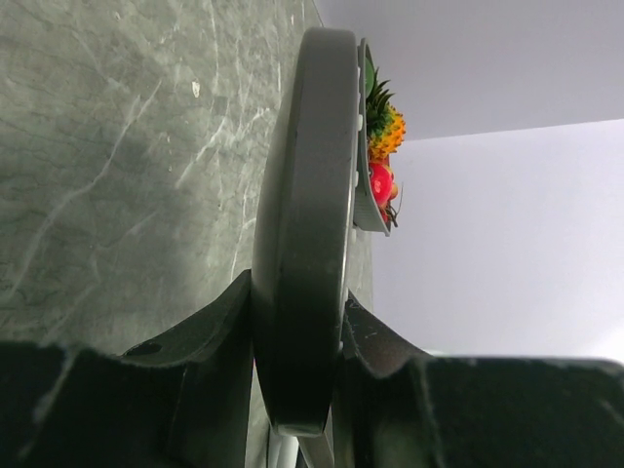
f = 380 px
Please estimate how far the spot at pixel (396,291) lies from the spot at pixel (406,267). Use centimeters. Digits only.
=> 6
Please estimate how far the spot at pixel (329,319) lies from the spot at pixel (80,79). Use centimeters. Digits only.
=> 15
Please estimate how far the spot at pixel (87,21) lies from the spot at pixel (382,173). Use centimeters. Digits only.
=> 55
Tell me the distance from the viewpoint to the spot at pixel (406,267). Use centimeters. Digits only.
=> 98
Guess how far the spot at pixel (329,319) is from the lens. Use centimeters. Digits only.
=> 7
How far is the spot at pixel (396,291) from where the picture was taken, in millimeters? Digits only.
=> 975
